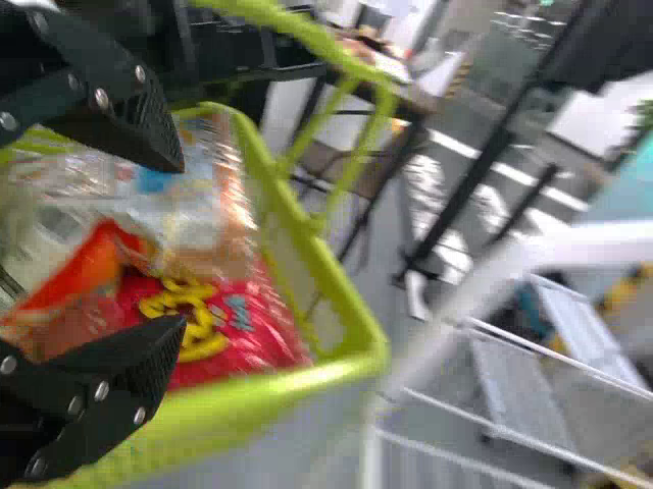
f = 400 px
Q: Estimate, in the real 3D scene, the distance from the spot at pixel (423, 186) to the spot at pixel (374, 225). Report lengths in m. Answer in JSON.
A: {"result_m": 0.99}
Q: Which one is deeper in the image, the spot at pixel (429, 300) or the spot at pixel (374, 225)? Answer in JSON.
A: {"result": "spot at pixel (374, 225)"}
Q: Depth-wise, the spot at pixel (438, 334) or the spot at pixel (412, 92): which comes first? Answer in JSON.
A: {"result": "spot at pixel (438, 334)"}
